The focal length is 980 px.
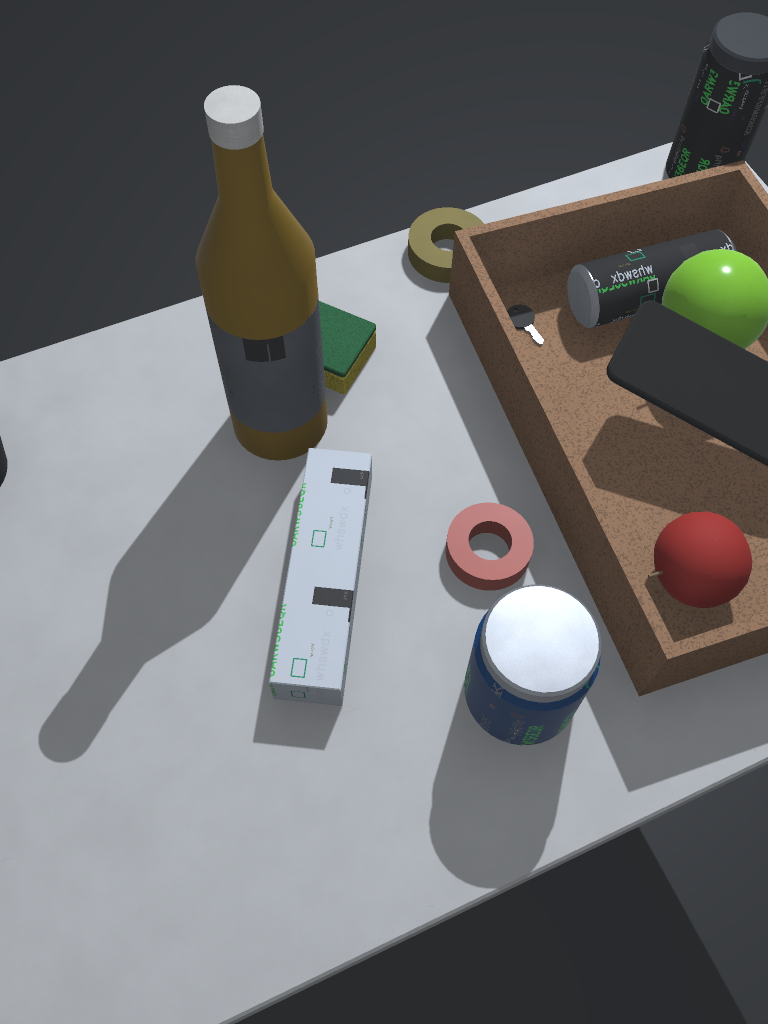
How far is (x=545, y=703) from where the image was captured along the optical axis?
58.5 cm

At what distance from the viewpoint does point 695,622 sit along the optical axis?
2.299ft

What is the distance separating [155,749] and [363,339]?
0.353m

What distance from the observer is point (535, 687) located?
1.878 ft

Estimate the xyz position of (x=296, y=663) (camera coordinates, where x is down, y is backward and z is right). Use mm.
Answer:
(101, -649, -58)

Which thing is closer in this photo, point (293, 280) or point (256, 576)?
point (293, 280)

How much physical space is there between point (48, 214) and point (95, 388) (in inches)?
47.99

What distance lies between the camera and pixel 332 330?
0.790m

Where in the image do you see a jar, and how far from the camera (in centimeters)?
(724,97), 80.9 centimeters

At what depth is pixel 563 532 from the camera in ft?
2.407

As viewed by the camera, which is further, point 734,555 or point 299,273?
point 734,555

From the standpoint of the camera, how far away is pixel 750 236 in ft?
2.720

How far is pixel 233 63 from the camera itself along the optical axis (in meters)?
2.062

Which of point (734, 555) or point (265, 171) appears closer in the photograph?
point (265, 171)

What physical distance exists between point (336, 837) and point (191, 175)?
1.578m

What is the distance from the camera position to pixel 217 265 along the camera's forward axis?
59.4cm

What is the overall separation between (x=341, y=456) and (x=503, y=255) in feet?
0.767

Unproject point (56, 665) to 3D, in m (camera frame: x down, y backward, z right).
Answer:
(0.108, -0.685, -0.230)
